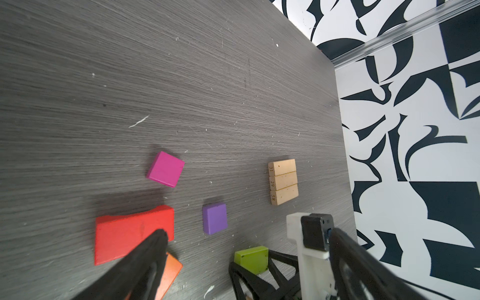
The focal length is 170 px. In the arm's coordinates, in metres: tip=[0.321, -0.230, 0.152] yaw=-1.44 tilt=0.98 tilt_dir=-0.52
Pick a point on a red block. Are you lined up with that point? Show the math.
Red block: pixel (120, 231)
Where the gripper would land if lowered vertically: (173, 217)
Gap right in the image ≈ -0.043 m
Gap up in the image ≈ -0.006 m
Image right, in the arm's axes = (cos(yaw), sin(yaw)) = (cos(-1.44), sin(-1.44)) = (0.130, -0.991)
Image up, in the arm's axes = (-sin(yaw), cos(yaw)) = (0.991, 0.130)
Move = gap right × image right + gap up × image up = -0.043 × (0.130, -0.991) + (-0.006) × (0.991, 0.130) = (-0.012, 0.042) m
Goal = tip + move = (0.321, -0.230) + (-0.012, 0.042) = (0.309, -0.188) m
Length of the move = √((-0.012)² + 0.042²) = 0.044 m
Lined up (within 0.02 m)? 0.044 ≥ 0.02, so no
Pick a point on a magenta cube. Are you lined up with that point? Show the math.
Magenta cube: pixel (164, 173)
Where the gripper would land if lowered vertically: (173, 217)
Gap right in the image ≈ -0.010 m
Gap up in the image ≈ 0.042 m
Image right, in the arm's axes = (cos(yaw), sin(yaw)) = (cos(-1.44), sin(-1.44)) = (0.130, -0.991)
Image up, in the arm's axes = (-sin(yaw), cos(yaw)) = (0.991, 0.130)
Move = gap right × image right + gap up × image up = -0.010 × (0.130, -0.991) + 0.042 × (0.991, 0.130) = (0.040, 0.015) m
Goal = tip + move = (0.321, -0.230) + (0.040, 0.015) = (0.361, -0.215) m
Length of the move = √(0.040² + 0.015²) = 0.043 m
Lined up (within 0.02 m)? 0.043 ≥ 0.02, so no
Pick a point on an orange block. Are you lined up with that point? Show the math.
Orange block: pixel (174, 266)
Where the gripper would land if lowered vertically: (173, 217)
Gap right in the image ≈ 0.012 m
Gap up in the image ≈ -0.048 m
Image right, in the arm's axes = (cos(yaw), sin(yaw)) = (cos(-1.44), sin(-1.44)) = (0.130, -0.991)
Image up, in the arm's axes = (-sin(yaw), cos(yaw)) = (0.991, 0.130)
Move = gap right × image right + gap up × image up = 0.012 × (0.130, -0.991) + (-0.048) × (0.991, 0.130) = (-0.046, -0.018) m
Goal = tip + move = (0.321, -0.230) + (-0.046, -0.018) = (0.275, -0.248) m
Length of the move = √((-0.046)² + (-0.018)²) = 0.049 m
Lined up (within 0.02 m)? 0.049 ≥ 0.02, so no
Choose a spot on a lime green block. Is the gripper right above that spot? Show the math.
Lime green block: pixel (252, 258)
Where the gripper would land if lowered vertically: (173, 217)
Gap right in the image ≈ 0.122 m
Gap up in the image ≈ -0.066 m
Image right, in the arm's axes = (cos(yaw), sin(yaw)) = (cos(-1.44), sin(-1.44)) = (0.130, -0.991)
Image up, in the arm's axes = (-sin(yaw), cos(yaw)) = (0.991, 0.130)
Move = gap right × image right + gap up × image up = 0.122 × (0.130, -0.991) + (-0.066) × (0.991, 0.130) = (-0.050, -0.129) m
Goal = tip + move = (0.321, -0.230) + (-0.050, -0.129) = (0.271, -0.359) m
Length of the move = √((-0.050)² + (-0.129)²) = 0.138 m
Lined up (within 0.02 m)? 0.138 ≥ 0.02, so no
